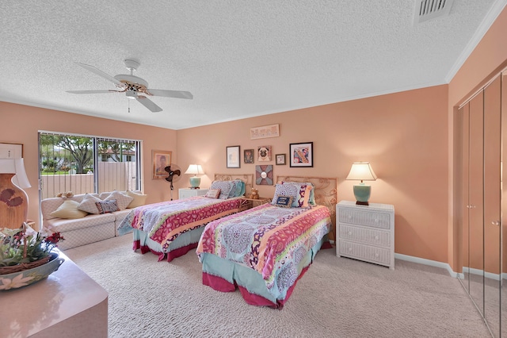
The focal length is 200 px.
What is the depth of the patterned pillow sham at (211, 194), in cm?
448.4
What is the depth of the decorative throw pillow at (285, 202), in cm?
353.0
